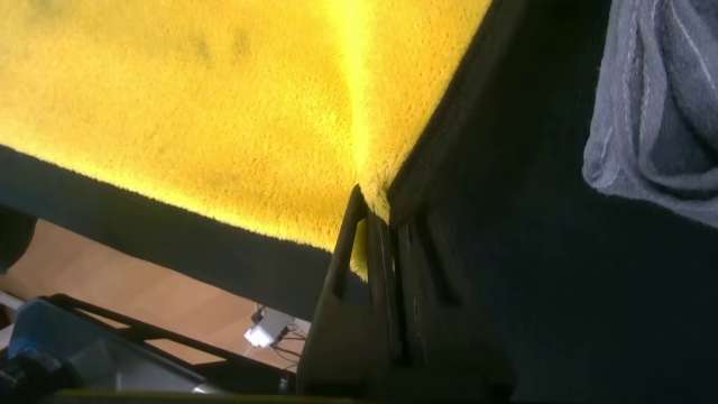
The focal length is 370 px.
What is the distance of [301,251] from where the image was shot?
0.846 ft

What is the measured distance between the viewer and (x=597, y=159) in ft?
0.55

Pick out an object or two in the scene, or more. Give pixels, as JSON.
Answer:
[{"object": "towel", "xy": [224, 112]}]

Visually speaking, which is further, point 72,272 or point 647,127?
point 72,272

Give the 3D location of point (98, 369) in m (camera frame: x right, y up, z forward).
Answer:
(-0.246, -0.156, 0.343)

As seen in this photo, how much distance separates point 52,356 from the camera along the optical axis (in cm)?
35.4

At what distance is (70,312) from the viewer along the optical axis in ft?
1.18

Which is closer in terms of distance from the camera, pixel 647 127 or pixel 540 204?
pixel 647 127

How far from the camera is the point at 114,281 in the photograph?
1466 mm

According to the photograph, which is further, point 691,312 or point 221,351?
point 221,351

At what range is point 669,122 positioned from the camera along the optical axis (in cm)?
13.3

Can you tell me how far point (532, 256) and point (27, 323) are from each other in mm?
471

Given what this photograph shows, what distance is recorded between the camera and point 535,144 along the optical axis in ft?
0.60

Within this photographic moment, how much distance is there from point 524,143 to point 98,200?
328 millimetres

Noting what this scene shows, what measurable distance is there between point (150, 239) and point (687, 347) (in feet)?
1.21

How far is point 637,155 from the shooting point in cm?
14.0

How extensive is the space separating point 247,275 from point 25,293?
2129mm

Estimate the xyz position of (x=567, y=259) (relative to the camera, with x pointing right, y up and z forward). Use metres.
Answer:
(0.117, -0.030, 0.200)
